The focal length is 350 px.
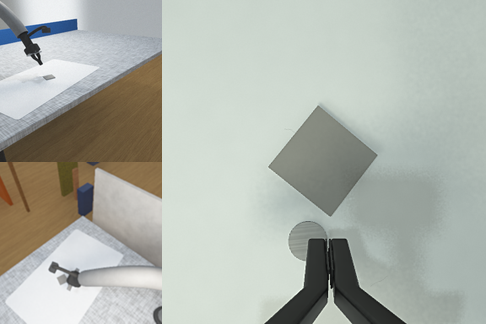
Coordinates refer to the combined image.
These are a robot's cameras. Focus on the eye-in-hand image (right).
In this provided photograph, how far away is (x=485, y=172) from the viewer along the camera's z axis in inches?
8.90

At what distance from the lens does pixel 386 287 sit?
0.21 metres

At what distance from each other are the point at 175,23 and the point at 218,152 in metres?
0.08

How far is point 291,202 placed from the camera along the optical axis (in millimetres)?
201

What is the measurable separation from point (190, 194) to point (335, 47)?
0.12 meters

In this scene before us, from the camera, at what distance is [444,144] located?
0.727 ft

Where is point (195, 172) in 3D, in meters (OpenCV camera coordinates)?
(-0.072, 0.006, 0.191)

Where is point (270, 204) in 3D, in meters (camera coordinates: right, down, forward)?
(-0.031, 0.025, 0.199)

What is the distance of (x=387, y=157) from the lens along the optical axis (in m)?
0.21

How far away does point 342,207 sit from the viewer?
207mm

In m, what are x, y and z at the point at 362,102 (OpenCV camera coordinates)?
(0.023, -0.036, 0.213)

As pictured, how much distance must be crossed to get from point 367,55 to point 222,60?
0.285 ft

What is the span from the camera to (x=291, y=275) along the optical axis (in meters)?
0.20

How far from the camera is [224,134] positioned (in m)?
0.20

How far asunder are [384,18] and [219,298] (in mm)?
193

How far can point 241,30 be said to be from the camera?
0.20 metres

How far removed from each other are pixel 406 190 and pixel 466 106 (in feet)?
0.22
